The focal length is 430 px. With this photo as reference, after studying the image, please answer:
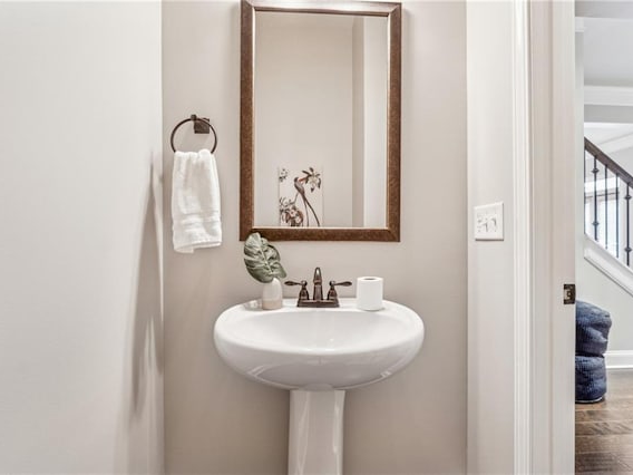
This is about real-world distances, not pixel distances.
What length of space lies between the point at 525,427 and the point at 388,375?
1.47 feet

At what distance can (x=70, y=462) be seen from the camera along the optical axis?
2.67 ft

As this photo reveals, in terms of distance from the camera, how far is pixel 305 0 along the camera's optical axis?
1558 millimetres

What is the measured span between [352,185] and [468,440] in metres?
1.03

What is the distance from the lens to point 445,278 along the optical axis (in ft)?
5.23

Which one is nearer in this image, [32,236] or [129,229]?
[32,236]

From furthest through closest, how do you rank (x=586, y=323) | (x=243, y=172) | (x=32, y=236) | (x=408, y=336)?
(x=586, y=323) > (x=243, y=172) > (x=408, y=336) > (x=32, y=236)

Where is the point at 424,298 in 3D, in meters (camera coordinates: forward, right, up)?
(1.59, 0.40, -0.22)

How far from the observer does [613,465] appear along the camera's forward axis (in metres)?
1.75

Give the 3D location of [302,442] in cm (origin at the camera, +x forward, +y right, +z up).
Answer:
(131, -4, -62)

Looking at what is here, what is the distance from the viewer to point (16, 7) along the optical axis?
664mm

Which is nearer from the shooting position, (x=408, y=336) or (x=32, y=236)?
(x=32, y=236)

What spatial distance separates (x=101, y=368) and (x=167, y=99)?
953mm

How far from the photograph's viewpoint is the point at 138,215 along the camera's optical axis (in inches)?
49.1

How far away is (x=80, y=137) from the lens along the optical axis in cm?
87

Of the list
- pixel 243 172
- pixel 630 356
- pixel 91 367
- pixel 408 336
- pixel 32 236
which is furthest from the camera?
pixel 630 356

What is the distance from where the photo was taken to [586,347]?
2.40m

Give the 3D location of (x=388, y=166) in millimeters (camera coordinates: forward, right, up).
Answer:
(1571, 264, 260)

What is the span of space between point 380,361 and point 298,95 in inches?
39.3

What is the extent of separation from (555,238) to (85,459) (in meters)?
1.26

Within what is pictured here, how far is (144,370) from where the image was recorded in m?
1.30

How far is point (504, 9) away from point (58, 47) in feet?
4.09

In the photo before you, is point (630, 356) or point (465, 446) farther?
point (630, 356)
